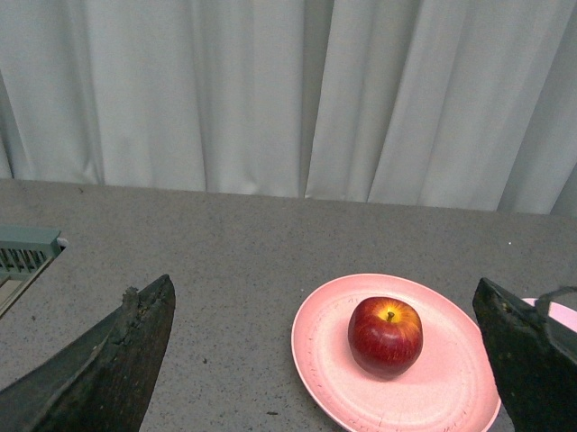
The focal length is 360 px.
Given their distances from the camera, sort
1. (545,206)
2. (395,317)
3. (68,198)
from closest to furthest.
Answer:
1. (395,317)
2. (68,198)
3. (545,206)

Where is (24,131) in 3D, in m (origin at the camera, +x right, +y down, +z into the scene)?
(-0.498, -0.171, 0.675)

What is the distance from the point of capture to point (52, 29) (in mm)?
593

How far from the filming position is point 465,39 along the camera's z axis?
570 mm

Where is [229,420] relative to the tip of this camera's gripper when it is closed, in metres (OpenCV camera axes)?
(-0.067, 0.177, 0.248)

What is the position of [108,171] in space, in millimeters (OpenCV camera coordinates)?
(-362, -102, 723)

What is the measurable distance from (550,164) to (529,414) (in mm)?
772

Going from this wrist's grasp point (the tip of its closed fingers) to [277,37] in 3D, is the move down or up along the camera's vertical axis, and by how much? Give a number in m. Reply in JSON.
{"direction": "up", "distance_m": 0.314}

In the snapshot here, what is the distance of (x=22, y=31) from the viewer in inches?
23.10

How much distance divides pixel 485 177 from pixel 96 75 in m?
0.744

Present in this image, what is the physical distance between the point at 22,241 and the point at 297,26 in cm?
54.6

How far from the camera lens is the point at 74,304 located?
465 millimetres

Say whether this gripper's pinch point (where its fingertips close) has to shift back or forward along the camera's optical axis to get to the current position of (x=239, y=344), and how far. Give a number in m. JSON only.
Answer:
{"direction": "forward", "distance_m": 0.323}

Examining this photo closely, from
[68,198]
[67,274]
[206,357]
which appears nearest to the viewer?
[206,357]

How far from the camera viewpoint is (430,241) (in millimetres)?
629

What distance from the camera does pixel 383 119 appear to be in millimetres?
645

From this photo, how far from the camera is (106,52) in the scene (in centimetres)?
59.6

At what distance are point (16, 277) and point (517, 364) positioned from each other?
2.226ft

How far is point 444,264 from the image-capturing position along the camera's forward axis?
580mm

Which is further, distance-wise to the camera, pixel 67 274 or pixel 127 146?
pixel 127 146

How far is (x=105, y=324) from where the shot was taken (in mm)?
76

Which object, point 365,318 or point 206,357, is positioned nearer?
point 365,318

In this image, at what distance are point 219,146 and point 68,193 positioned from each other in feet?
1.027

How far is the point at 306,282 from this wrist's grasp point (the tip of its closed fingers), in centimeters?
42.8

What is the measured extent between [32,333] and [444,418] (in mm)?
470

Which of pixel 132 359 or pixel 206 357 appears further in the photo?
pixel 206 357

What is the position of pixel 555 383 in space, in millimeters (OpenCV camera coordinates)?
(54, 33, 72)
